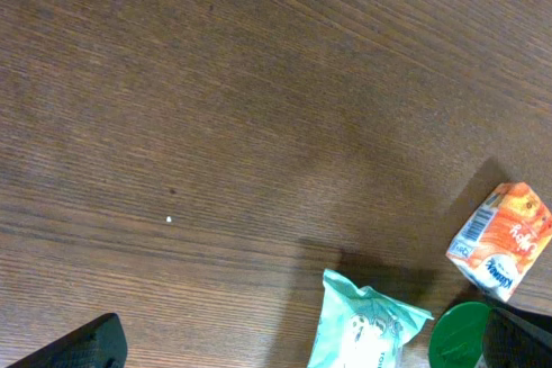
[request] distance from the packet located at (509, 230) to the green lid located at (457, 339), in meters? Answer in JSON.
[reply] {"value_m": 0.086}
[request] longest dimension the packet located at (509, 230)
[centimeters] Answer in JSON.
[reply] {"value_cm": 8.1}
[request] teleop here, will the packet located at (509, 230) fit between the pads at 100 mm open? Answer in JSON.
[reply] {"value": true}
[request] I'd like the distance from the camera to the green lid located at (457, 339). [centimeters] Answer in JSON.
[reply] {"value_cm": 25.6}
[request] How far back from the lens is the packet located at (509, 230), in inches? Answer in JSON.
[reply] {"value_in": 10.2}
